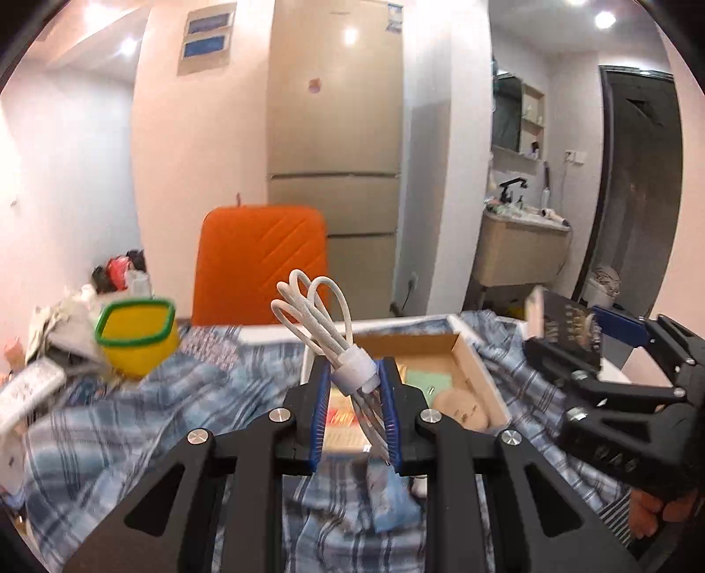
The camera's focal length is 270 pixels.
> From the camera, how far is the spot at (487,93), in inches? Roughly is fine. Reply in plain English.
From where the picture was taken, the spot at (487,93) is about 35 in away.
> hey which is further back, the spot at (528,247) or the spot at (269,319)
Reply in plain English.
From the camera's viewpoint, the farther of the spot at (528,247) and the spot at (269,319) is the spot at (528,247).
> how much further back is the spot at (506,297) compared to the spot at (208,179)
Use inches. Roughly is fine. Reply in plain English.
The difference in camera distance, the spot at (506,297) minus the spot at (208,179), is 31 in.
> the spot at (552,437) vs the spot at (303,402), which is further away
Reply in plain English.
Of the spot at (552,437) and the spot at (303,402), the one farther from the camera is the spot at (552,437).
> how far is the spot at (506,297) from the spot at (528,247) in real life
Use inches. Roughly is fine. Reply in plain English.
The 3D distance between the spot at (528,247) and the spot at (506,297) comes to 32 in.
